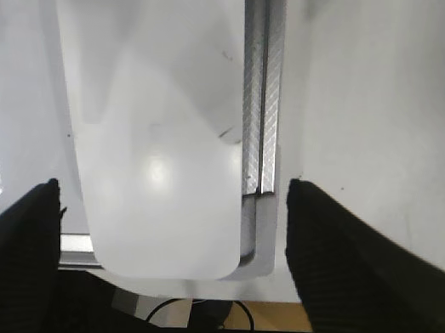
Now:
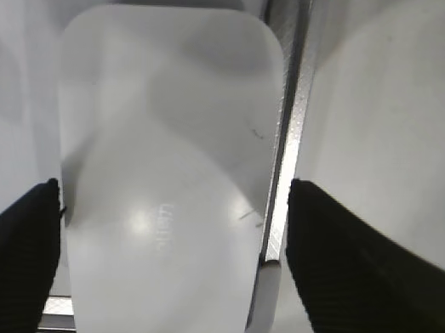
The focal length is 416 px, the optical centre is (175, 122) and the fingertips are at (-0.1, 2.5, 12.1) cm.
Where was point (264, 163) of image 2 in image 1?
[236, 82]
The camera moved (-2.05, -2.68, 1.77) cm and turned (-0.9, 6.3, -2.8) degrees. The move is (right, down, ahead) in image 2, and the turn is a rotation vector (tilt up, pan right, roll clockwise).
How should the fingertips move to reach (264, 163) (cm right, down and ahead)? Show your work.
In image 1: (236, 82)
Lens distortion: small
With the camera's turn undone = (236, 82) rotated by (0.9, -6.3, 2.8) degrees = (192, 78)
Parallax in y = 78 - 163 = -85 px
Pixels from centre = 78 - 122 = -44 px
Depth = (focal length * move down - pixels from centre * move ahead) / parallax = (416 * (-2.68) - (-44) * 1.77) / (-85) = (-1114.88 - (-77.88)) / (-85) = -1037 / (-85) = 12.2 cm
Right of the camera = (x - centre x) * depth / focal length = (264 - 175) * 12.2 / 416 = 2.6 cm
Down from the camera = (y - centre y) * depth / focal length = (163 - 122) * 12.2 / 416 = 1.2 cm
From the fingertips = (right, down, depth) - fingertips = (2.6, 1.2, 12.2) - (-0.1, 2.5, 12.1) = (2.7, -1.3, 0.1) cm
Would the fingertips close on that exact spot? maybe
